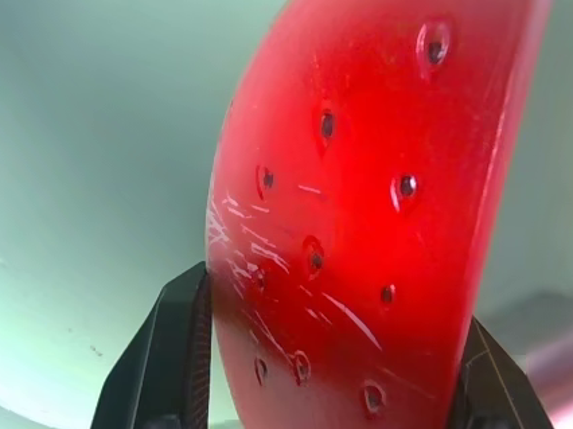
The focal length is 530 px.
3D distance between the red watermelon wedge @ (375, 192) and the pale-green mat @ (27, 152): 0.111 meters
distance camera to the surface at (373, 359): 0.088 meters
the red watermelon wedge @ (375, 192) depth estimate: 0.081 meters
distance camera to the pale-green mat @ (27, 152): 0.148 meters
